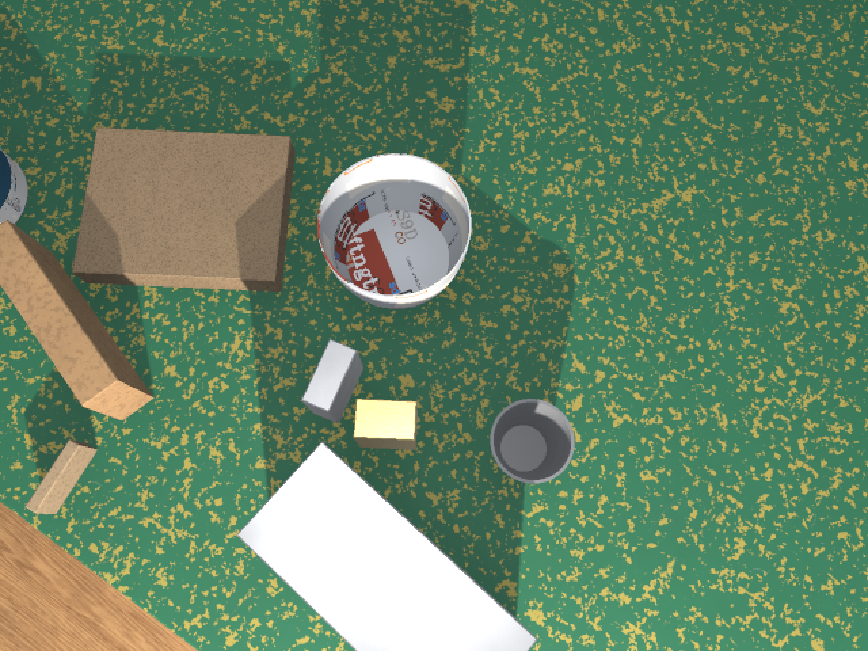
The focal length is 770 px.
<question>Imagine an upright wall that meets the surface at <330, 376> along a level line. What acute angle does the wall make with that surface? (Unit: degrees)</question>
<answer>90 deg</answer>
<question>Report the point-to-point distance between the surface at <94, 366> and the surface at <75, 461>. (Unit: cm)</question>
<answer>8.2 cm</answer>
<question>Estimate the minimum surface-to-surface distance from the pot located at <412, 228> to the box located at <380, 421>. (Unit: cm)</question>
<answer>7.1 cm</answer>
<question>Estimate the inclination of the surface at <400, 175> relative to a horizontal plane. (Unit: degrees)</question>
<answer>82 deg</answer>
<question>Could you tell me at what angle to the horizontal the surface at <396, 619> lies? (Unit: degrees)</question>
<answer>0 deg</answer>
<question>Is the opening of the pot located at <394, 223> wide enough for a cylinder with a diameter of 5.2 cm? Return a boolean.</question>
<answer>true</answer>
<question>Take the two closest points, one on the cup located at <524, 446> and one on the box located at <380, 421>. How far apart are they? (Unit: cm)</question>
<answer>5.2 cm</answer>
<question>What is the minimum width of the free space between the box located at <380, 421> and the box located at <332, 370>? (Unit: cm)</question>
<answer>1.4 cm</answer>
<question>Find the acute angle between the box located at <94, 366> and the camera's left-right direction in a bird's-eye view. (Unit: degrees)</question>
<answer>52 deg</answer>
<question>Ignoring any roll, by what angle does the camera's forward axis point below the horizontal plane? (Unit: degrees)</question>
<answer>75 deg</answer>
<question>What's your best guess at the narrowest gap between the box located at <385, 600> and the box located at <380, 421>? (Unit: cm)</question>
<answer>1.6 cm</answer>
